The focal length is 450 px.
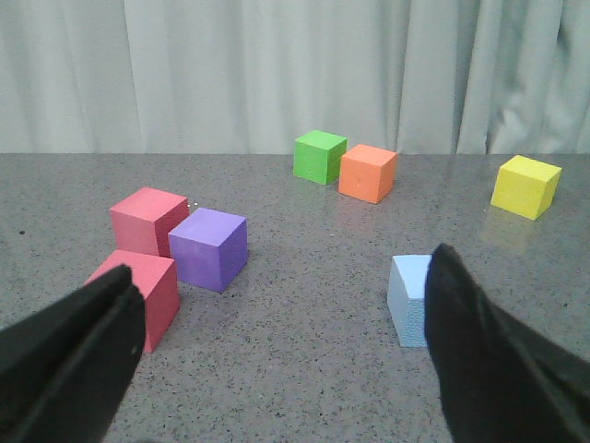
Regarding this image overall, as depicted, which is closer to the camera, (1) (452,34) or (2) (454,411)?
(2) (454,411)

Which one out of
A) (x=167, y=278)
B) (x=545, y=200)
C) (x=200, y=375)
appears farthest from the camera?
(x=545, y=200)

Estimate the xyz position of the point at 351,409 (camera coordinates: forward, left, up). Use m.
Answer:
(0.362, -0.044, -0.165)

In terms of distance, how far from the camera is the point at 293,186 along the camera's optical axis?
692 mm

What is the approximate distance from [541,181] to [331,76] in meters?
0.35

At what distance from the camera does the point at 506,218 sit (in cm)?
62.1

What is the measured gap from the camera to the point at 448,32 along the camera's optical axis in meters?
0.71

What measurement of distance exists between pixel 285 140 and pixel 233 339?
0.44m

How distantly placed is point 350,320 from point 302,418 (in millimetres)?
116

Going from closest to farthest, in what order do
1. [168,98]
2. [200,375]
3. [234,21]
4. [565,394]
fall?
1. [565,394]
2. [200,375]
3. [234,21]
4. [168,98]

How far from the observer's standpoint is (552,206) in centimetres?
65.4

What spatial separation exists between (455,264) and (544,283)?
477mm

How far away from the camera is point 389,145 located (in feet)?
2.64

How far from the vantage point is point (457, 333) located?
0.09 metres

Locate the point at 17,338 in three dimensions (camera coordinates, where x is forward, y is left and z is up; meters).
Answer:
(0.069, 0.042, -0.021)

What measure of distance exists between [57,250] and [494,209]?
0.57 meters

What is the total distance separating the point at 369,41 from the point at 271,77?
166mm

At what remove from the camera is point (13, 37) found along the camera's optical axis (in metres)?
0.71

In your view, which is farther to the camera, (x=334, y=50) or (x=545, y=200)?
(x=334, y=50)

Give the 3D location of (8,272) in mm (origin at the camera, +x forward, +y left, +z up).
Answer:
(504, 317, -79)

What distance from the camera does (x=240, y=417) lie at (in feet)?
1.16

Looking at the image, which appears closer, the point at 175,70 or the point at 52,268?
the point at 52,268

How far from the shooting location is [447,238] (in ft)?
1.89
